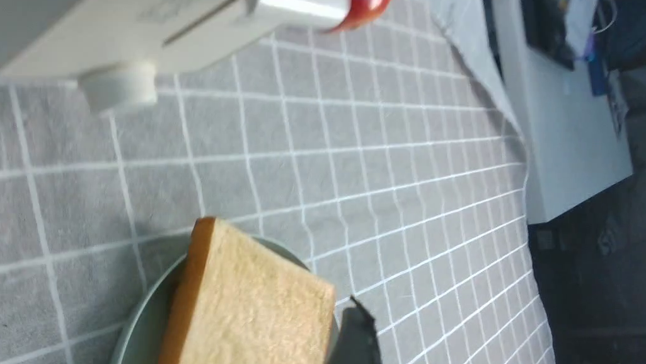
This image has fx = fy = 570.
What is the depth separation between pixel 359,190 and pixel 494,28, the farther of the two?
35.4 cm
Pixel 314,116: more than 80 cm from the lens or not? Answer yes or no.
No
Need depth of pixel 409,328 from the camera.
52.0 cm
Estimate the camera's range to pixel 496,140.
80.7 cm
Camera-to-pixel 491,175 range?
77.0 cm
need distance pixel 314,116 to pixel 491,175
41.7 cm
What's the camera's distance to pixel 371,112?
50.8 cm
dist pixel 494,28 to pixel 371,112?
41.2 cm
